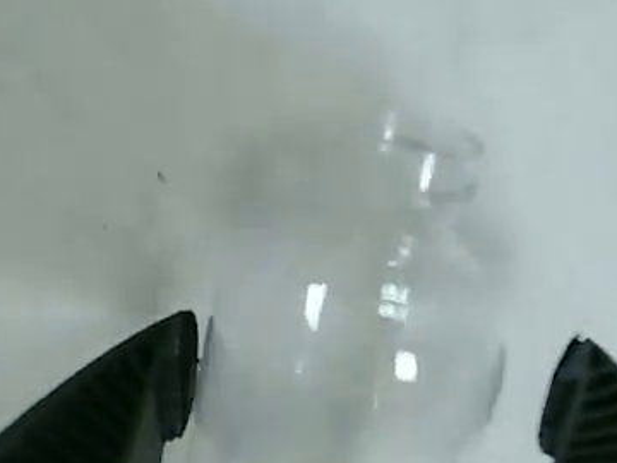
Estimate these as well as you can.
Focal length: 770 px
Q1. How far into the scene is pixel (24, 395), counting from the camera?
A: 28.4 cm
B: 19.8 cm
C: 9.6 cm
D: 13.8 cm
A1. D

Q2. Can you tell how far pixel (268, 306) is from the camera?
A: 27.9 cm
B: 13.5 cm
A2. B

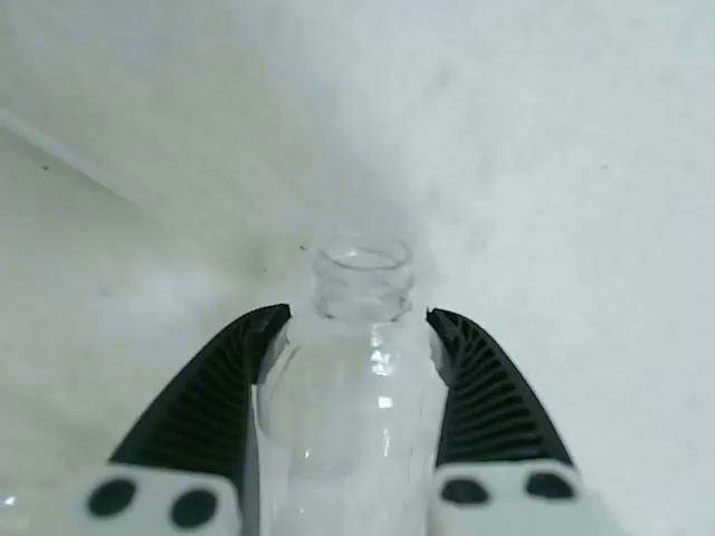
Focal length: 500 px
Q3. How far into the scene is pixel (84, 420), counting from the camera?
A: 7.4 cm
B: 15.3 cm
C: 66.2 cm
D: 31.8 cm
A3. B

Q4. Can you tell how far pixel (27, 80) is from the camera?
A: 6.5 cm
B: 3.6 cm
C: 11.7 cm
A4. C

